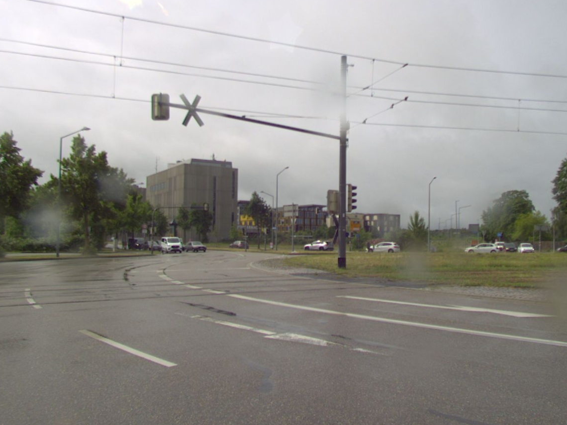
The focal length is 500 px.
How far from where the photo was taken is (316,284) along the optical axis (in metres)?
15.0

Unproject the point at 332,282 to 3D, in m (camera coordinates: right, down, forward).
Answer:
(1.61, 2.20, 15.96)

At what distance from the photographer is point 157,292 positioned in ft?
44.9

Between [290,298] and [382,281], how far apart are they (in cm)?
520

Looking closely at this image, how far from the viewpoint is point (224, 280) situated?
678 inches

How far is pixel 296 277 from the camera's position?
59.4 feet

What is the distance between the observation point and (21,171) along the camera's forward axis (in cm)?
3492

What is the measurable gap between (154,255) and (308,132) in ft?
151

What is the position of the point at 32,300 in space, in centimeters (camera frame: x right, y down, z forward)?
(-606, 207, 1204)

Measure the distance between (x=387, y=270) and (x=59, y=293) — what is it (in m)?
12.2

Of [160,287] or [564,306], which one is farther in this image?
[160,287]

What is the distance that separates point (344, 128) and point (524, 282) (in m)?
9.11

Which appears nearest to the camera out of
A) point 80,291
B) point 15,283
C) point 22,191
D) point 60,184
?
point 80,291

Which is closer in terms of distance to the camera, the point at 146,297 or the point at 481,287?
the point at 146,297

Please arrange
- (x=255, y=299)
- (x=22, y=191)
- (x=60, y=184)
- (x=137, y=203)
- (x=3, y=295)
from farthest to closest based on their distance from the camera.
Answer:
(x=137, y=203) → (x=60, y=184) → (x=22, y=191) → (x=3, y=295) → (x=255, y=299)

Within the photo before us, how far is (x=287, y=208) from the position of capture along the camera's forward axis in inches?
1994

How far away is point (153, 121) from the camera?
18.3m

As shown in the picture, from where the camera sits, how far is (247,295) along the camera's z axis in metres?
12.7

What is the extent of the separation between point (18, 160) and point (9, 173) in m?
3.41

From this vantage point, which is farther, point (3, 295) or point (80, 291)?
point (80, 291)

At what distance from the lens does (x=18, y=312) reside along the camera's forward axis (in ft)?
32.5

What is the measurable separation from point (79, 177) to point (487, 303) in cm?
3991

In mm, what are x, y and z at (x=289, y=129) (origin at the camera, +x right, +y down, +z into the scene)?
(242, -3178, 19729)
